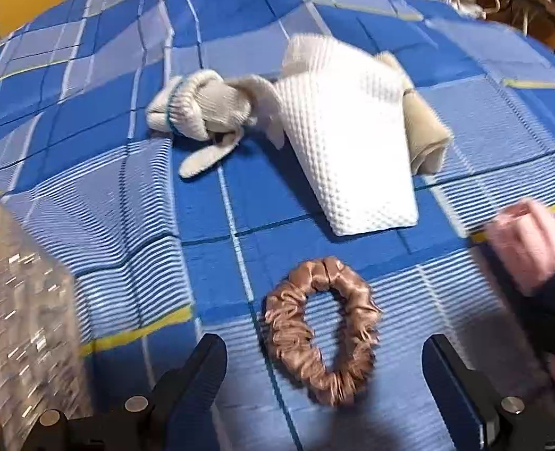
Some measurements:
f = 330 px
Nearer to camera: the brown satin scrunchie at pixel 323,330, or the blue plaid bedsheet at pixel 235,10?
the brown satin scrunchie
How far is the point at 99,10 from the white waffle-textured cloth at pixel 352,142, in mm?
623 millimetres
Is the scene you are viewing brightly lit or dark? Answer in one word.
bright
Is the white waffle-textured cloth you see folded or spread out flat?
folded
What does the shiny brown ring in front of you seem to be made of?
satin-like fabric
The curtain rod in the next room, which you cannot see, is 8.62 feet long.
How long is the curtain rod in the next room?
8.62 feet
